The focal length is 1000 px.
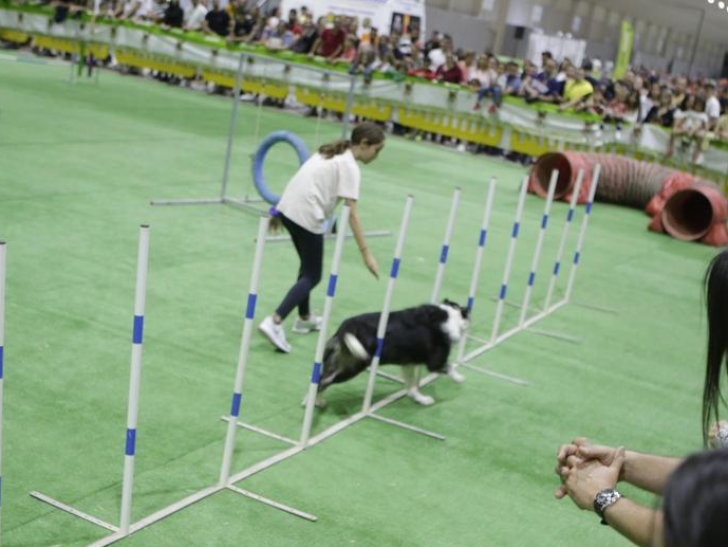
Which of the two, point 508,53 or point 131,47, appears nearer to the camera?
point 131,47

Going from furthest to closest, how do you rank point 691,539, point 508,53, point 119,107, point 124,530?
point 508,53
point 119,107
point 124,530
point 691,539

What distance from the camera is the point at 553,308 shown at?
9498mm

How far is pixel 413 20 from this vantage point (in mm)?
27845

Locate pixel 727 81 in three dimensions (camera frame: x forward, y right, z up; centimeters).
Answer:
(4211, 1544, 812)

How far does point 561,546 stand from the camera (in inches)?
192

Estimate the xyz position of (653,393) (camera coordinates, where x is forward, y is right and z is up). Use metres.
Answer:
(7.54, 2.19, -0.90)

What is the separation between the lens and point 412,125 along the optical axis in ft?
70.5

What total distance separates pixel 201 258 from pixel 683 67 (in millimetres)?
72351

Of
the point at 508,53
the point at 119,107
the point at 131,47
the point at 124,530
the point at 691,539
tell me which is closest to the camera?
the point at 691,539

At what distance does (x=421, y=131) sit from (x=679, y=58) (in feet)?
200

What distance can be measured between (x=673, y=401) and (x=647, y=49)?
219 feet

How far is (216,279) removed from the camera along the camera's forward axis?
8.41 meters

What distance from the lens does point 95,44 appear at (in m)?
24.0

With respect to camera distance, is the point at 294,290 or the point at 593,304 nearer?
the point at 294,290

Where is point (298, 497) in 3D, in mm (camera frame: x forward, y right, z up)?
(4927, -321, -1099)

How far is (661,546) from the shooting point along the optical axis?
1231 millimetres

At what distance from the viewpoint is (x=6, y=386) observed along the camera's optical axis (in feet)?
18.2

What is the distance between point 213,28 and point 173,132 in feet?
27.6

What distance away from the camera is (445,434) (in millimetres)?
6116

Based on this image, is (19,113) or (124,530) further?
(19,113)

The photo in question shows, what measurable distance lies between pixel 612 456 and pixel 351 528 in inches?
92.9

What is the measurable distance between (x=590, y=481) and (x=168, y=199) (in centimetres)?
934
